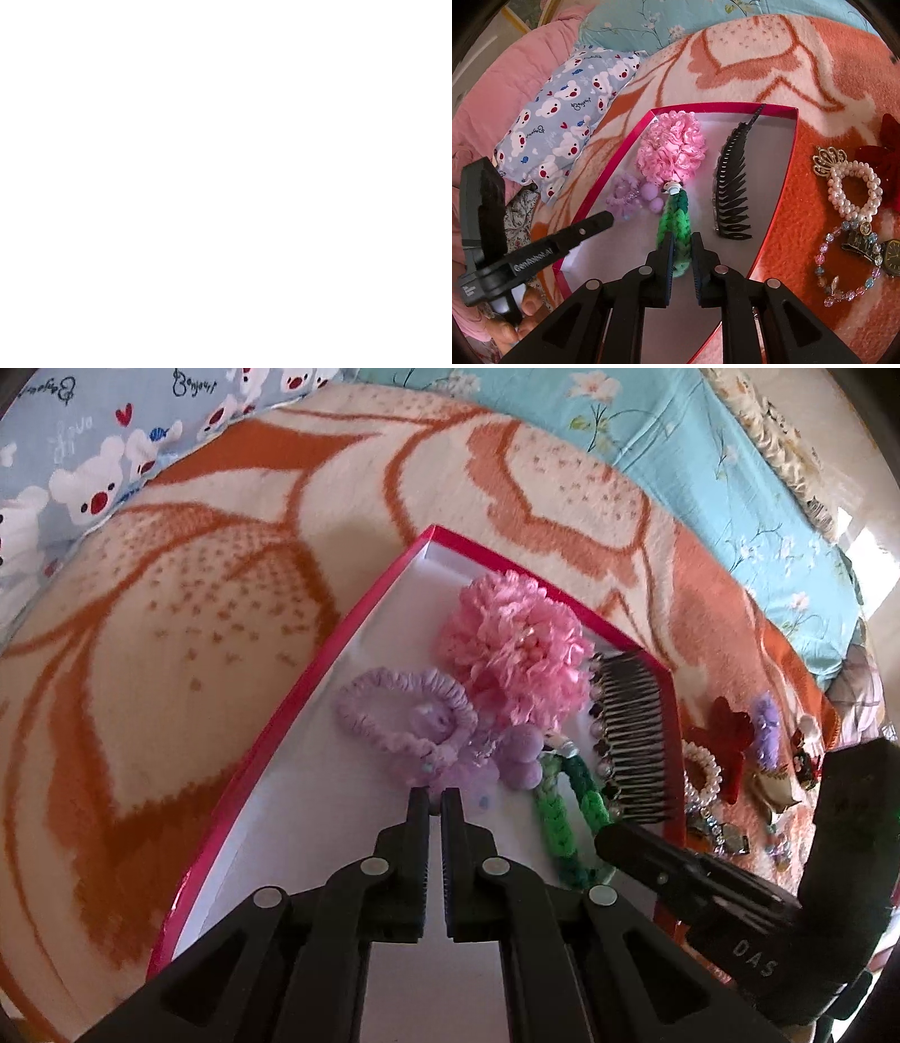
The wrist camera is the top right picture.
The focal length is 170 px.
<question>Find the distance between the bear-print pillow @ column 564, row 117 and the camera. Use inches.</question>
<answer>13.5 inches</answer>
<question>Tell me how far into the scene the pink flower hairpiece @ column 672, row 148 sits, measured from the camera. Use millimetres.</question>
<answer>164 millimetres</answer>
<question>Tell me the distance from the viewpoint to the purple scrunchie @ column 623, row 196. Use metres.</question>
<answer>0.188 metres</answer>
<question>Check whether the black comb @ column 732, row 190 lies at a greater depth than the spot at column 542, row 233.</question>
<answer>nope</answer>
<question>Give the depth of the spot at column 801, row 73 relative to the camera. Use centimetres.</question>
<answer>16.5 centimetres</answer>
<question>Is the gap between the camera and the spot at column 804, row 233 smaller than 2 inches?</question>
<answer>nope</answer>
